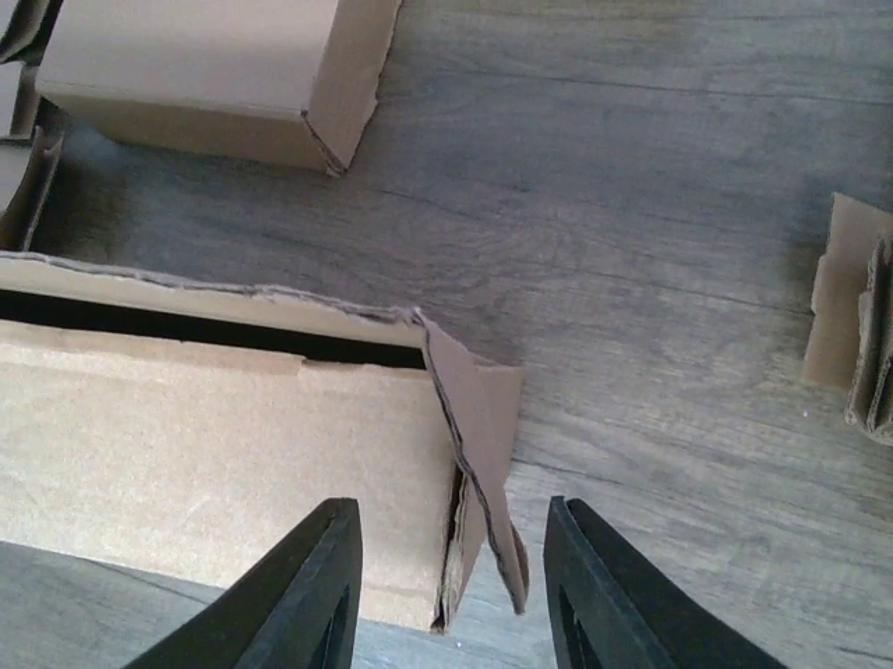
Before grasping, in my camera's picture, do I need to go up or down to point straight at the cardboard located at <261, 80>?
Up
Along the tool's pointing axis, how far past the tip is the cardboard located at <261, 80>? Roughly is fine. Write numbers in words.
Twenty-six centimetres
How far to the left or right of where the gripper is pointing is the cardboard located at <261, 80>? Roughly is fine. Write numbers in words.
Left: eleven centimetres
